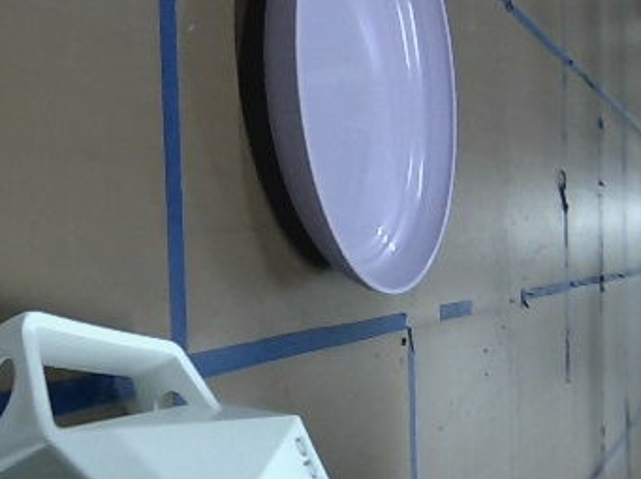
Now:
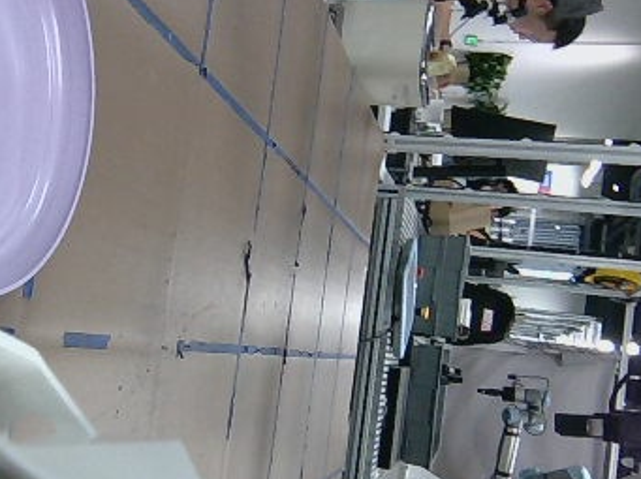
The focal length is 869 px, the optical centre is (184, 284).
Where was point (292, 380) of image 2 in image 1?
[610, 307]
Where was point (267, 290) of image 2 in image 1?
[581, 217]
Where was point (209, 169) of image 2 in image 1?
[527, 111]
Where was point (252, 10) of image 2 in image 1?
out of view
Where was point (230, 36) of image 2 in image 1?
out of view
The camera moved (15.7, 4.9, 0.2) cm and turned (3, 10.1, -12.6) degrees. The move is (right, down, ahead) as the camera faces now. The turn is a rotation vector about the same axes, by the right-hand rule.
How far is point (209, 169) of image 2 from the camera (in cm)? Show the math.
In image 1: (527, 111)
Lens distortion: small
With the camera's turn undone = (527, 111) rotated by (-3, -10.1, 12.6) degrees = (382, 223)
Parallax in x = 382 - 209 = 173 px
Pixels from centre = 382 - 184 = 198 px
Depth = (focal length * move right - pixels from centre * move ahead) / parallax = (869 * 15.7 - 198 * 0.2) / 173 = (13643.3 - 39.6) / 173 = 13603.7 / 173 = 78.6 cm
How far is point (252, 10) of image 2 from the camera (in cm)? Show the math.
In image 1: out of view, so can't triangulate
Depth by eye ≈ 82.3 cm
